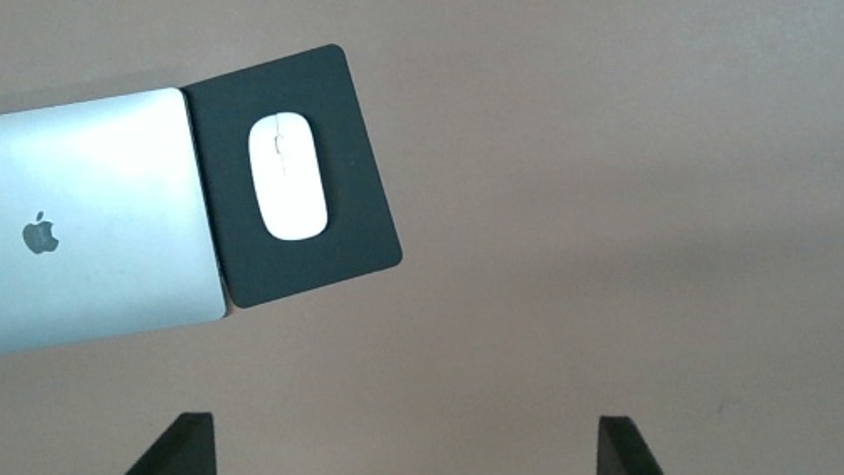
Determine the lateral and vertical displacement of the end effector required to align it with the white mouse at [286, 175] in the gripper's frame. Answer in a sentence.
The offset is 5.2 in left and 2.0 in up.
Along the approach direction, how far is the white mouse at [286, 175] past the fingertips? Tell me briefly.
Around 16.3 in forward.
